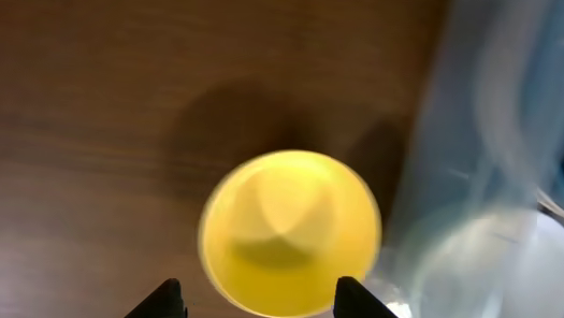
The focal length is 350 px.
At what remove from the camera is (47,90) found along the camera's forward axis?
0.234 metres

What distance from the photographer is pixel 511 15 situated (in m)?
0.272

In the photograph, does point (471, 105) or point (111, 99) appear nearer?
point (111, 99)

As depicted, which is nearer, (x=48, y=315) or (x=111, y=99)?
(x=111, y=99)

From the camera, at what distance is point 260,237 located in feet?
0.897

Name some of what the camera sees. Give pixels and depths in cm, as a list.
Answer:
- yellow bowl [288, 231]: 27.7 cm

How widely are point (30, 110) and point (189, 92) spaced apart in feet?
0.365

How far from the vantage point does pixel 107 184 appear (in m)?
0.251

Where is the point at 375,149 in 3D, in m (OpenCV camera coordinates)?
(0.072, -0.007, 0.276)

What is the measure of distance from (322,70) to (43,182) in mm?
220

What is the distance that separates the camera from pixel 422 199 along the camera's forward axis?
28.9 cm

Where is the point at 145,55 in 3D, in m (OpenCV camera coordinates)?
(-0.095, -0.072, 0.240)

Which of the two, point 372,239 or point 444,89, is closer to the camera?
point 372,239

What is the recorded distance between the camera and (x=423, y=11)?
0.263m

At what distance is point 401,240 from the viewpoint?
293 millimetres

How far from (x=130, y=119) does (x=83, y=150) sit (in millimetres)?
42

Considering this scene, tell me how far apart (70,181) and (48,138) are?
0.111 feet

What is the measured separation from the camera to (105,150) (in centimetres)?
24.7
